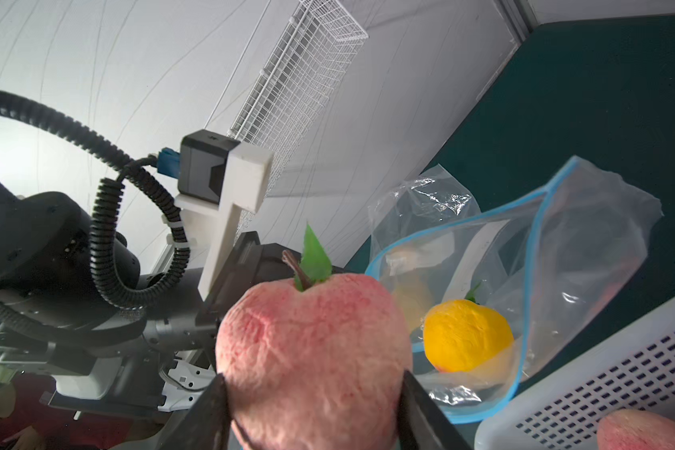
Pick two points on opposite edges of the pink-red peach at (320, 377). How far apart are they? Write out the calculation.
Real span ~ 5.6 cm
Edge pixels: (224, 377), (402, 377)
Apparent span = 402 - 224 = 178 px
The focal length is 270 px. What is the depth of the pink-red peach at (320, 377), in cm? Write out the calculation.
Distance from the camera = focal length * real span / apparent span = 270 * 5.6 / 178 = 8.5 cm
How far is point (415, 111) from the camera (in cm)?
58.7
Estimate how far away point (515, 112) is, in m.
0.521
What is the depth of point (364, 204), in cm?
67.5
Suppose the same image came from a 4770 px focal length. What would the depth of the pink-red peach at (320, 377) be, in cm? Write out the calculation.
Distance from the camera = focal length * real span / apparent span = 4770 * 5.6 / 178 = 150.1 cm
